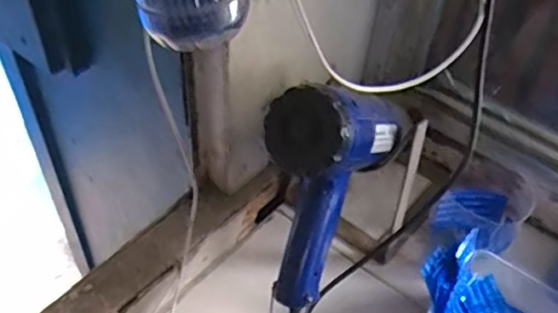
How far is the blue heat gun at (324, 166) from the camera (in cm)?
53.1
